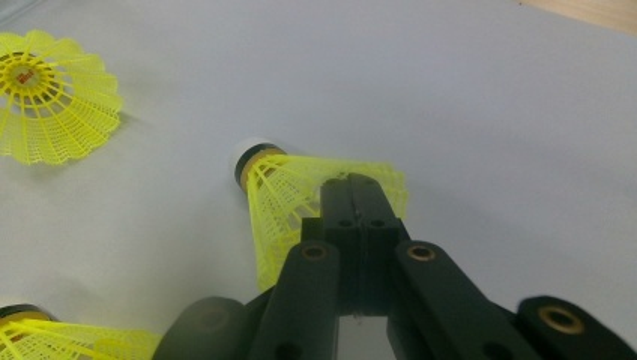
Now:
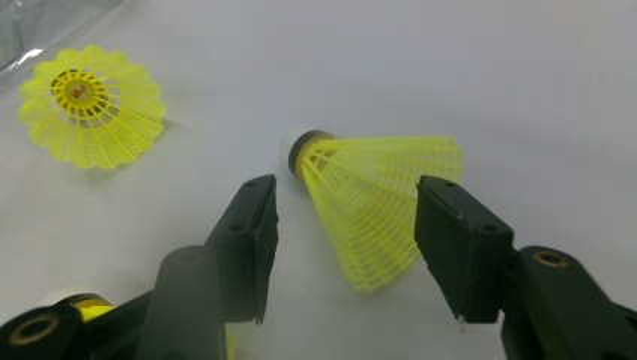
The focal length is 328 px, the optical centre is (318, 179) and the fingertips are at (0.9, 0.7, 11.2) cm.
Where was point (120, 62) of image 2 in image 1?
[71, 50]
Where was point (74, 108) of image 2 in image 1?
[19, 95]
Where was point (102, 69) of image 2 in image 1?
[52, 55]
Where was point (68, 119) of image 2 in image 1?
[11, 106]
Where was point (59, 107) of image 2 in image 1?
[2, 92]
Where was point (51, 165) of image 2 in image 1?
out of view
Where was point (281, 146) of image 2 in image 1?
[231, 155]
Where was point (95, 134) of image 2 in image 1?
[42, 125]
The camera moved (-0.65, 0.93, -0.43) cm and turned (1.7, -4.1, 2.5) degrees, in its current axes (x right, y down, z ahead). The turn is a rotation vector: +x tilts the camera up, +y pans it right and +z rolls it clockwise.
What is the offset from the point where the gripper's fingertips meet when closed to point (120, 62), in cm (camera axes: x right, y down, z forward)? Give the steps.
Match in image 1: (71, 50)
Lens distortion: small
Corrected for the turn = (71, 50) rotated by (-1.7, 4.1, -2.5) degrees = (103, 77)
Disparity in x = 103 - 120 = -17 px
Pixels from centre = 103 - 318 = -215 px
Depth = (focal length * move right - pixels from centre * move ahead) / disparity = (328 * (-0.65) - (-215) * (-0.43)) / (-17) = (-213.2 - 92.45) / (-17) = -305.65 / (-17) = 18.0 cm
Right of the camera = (x - centre x) * depth / focal length = (120 - 318) * 18.0 / 328 = -10.9 cm
Down from the camera = (y - centre y) * depth / focal length = (62 - 179) * 18.0 / 328 = -6.4 cm
Offset = (right, down, depth) - fingertips = (-10.9, -6.4, 18.0) - (0.9, 0.7, 11.2) = (-11.8, -7.1, 6.8) cm
Between the fingers? no
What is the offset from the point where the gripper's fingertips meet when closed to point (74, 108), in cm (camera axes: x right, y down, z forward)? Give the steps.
Match in image 1: (19, 95)
Lens distortion: small
Corrected for the turn = (19, 95) rotated by (-1.7, 4.1, -2.5) degrees = (58, 122)
Disparity in x = 58 - 74 = -16 px
Pixels from centre = 58 - 318 = -260 px
Depth = (focal length * move right - pixels from centre * move ahead) / disparity = (328 * (-0.65) - (-260) * (-0.43)) / (-16) = (-213.2 - 111.8) / (-16) = -325 / (-16) = 20.3 cm
Right of the camera: about -15.3 cm
Down from the camera: about -4.4 cm
Offset = (right, down, depth) - fingertips = (-15.3, -4.4, 20.3) - (0.9, 0.7, 11.2) = (-16.2, -5.1, 9.1) cm
Between the fingers? no
